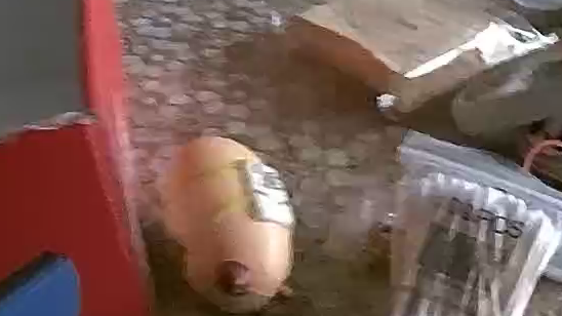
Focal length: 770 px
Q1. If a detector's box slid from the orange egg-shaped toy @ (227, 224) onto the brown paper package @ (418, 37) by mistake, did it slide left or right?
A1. right

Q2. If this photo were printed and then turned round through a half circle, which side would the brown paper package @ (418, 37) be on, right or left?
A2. left

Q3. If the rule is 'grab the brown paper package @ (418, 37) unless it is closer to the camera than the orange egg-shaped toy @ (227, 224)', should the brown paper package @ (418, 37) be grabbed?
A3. yes

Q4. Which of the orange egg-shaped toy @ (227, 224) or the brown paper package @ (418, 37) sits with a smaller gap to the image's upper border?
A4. the brown paper package

